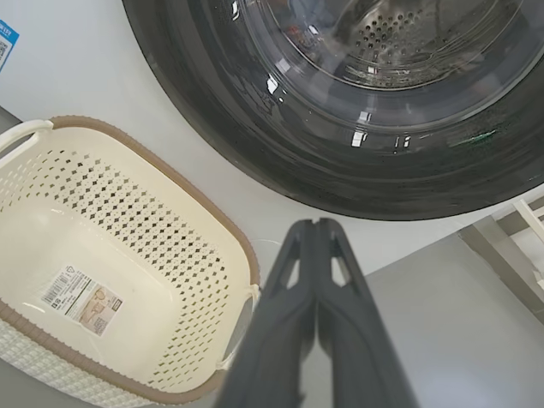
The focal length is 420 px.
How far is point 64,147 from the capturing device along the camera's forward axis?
45.6 cm

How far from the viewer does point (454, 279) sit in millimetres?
1227

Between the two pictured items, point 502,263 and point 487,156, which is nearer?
point 487,156

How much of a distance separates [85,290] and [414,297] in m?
0.752

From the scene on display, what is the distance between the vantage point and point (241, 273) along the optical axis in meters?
0.510

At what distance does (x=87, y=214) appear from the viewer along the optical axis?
53.2 centimetres

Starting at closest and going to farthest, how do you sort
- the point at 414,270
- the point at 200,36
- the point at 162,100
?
the point at 200,36 → the point at 162,100 → the point at 414,270

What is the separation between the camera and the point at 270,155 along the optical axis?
0.424 m

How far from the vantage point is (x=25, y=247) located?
482 millimetres

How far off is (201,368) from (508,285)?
1.490 m

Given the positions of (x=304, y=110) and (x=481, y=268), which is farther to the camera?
(x=481, y=268)

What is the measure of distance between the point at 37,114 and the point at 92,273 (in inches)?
7.66

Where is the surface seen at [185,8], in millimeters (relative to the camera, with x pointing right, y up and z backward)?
(-74, 166, -350)

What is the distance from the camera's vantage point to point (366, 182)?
1.377 feet

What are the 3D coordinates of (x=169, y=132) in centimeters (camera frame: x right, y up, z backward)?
(-11.5, 8.0, -48.1)

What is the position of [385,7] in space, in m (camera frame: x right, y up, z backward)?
(0.104, 0.181, -0.359)

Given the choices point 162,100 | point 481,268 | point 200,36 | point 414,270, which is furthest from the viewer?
point 481,268

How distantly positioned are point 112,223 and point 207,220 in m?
0.118

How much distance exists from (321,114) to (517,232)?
5.175ft

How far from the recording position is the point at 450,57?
1.216 feet

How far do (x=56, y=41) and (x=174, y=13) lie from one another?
0.154 metres

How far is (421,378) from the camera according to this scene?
0.863 m

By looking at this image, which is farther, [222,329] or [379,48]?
[222,329]
